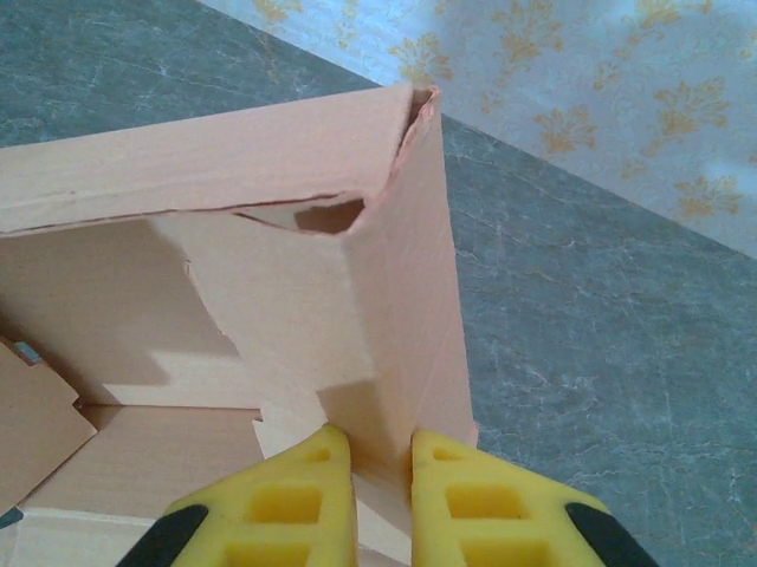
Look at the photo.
| planar fingertip move to the paper box at (396,297) | Right: 0.2 cm / up: 3.6 cm |
